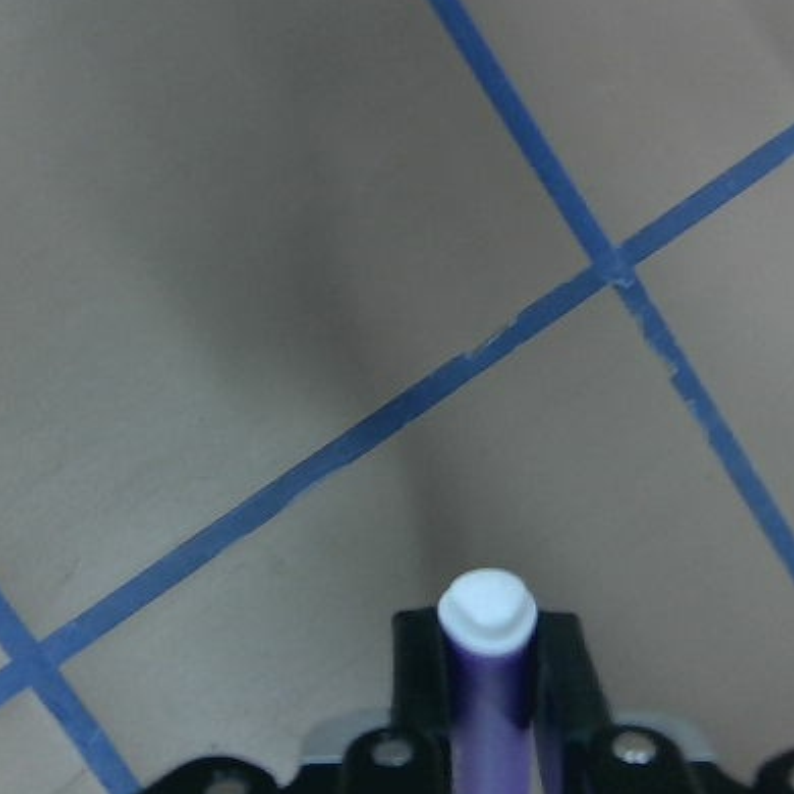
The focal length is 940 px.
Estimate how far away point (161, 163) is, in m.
0.319
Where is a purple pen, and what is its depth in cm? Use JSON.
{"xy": [485, 609], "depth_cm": 14.8}
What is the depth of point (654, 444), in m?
0.350
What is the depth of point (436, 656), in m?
0.142
